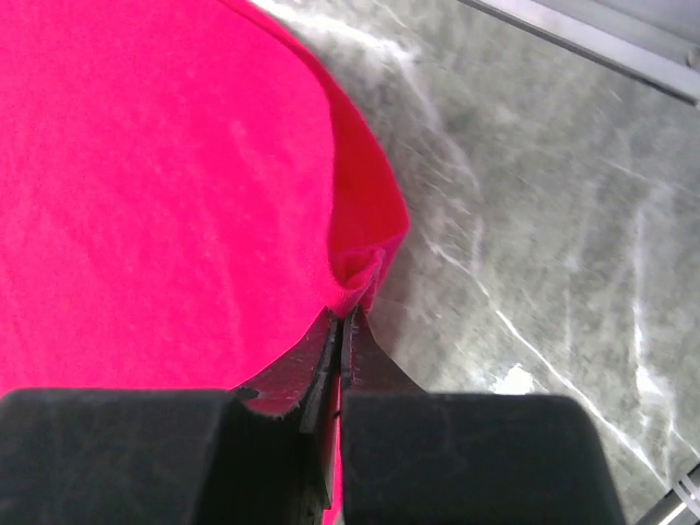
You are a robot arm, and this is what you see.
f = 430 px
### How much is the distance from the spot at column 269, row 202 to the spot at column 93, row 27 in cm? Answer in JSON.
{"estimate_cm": 16.7}

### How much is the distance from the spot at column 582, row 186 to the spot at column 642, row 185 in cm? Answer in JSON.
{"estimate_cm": 2.4}

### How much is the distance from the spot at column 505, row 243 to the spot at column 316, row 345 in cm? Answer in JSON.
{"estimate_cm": 13.6}

